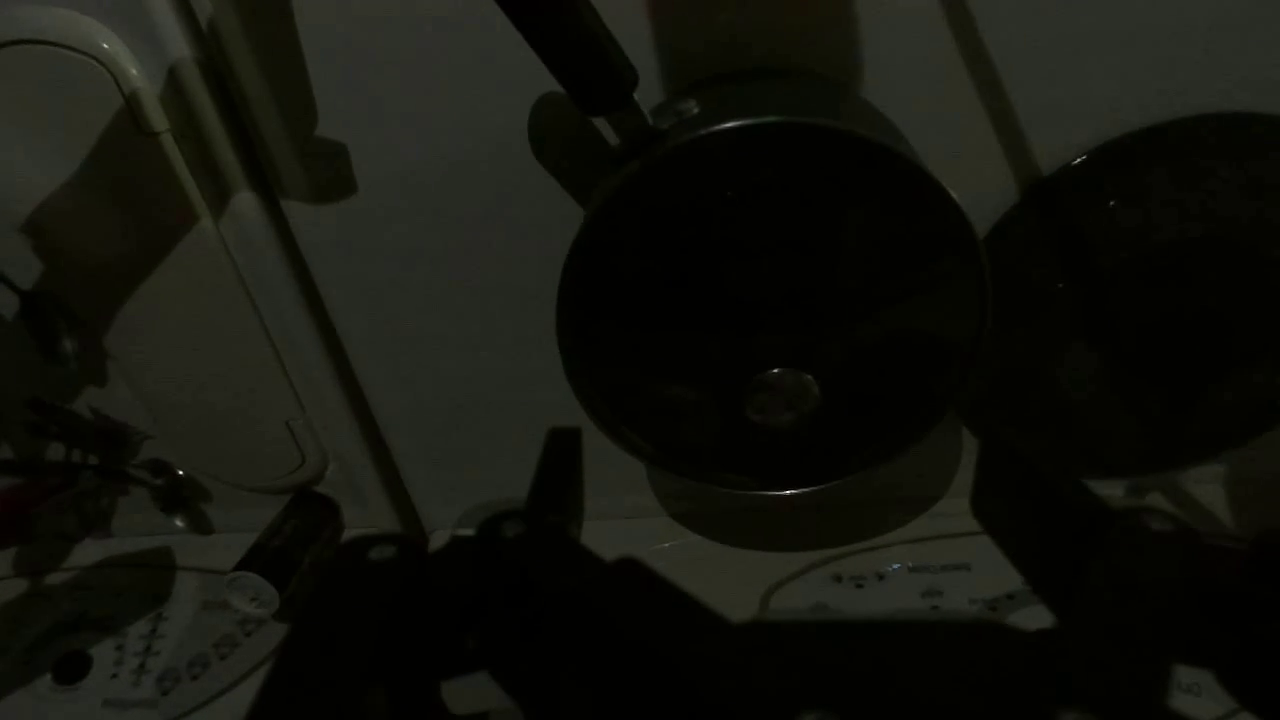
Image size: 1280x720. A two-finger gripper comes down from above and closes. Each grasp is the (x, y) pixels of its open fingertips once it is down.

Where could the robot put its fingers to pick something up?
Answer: [[715, 384], [843, 363]]

